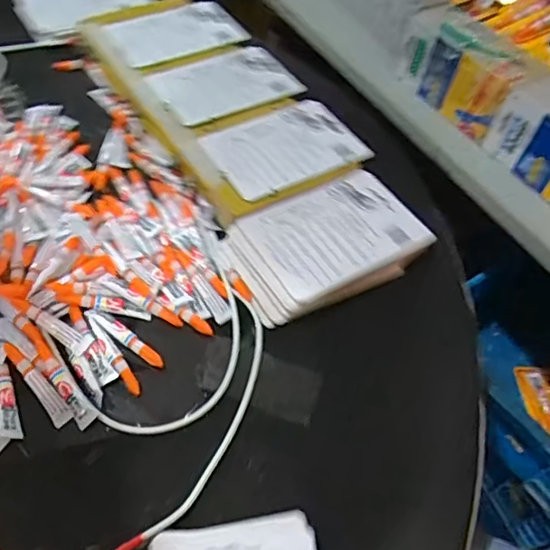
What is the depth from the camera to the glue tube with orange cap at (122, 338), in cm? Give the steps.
Edge pixels: (90, 310), (163, 368)
Physical span parallel to the image plane ≈ 8.3 cm
Span in the image = √((163 − 90)² + (368 − 310)²) = 93 px
Focal length ≈ 550 px
Depth = focal length × physical span / span in the image = 550 × 8.3 / 93 = 49.1 cm
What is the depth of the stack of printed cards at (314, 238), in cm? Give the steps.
Edge pixels: (243, 281), (409, 210)
Physical span parallel to the image plane ≈ 18.4 cm
Span in the image = √((409 − 243)² + (281 − 210)²) = 181 px
Depth = focal length × physical span / span in the image = 550 × 18.4 / 181 = 55.9 cm
